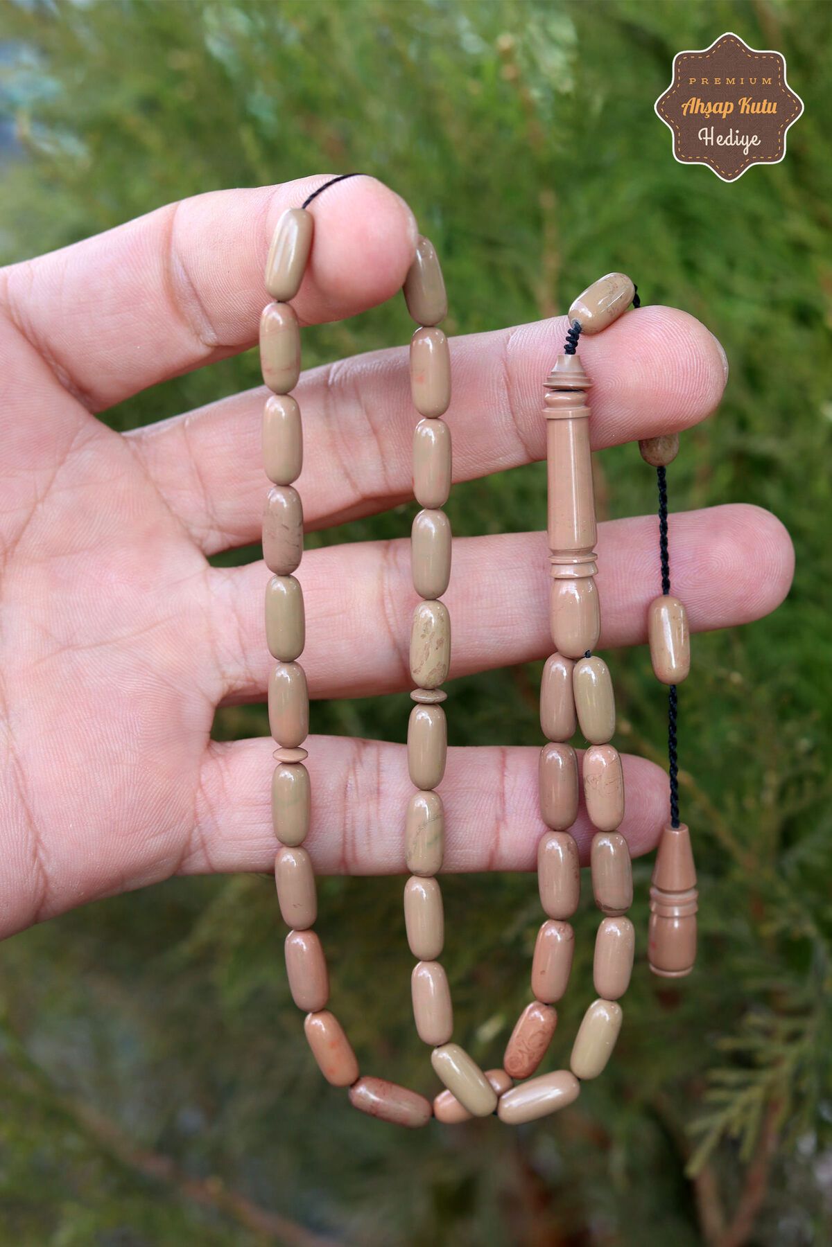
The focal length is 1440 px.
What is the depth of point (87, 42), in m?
0.274
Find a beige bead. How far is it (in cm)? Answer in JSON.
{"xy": [288, 255], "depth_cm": 19.1}
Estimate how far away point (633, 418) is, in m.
0.207
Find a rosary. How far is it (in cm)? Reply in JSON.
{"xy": [424, 729], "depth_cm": 21.0}
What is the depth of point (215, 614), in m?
0.225
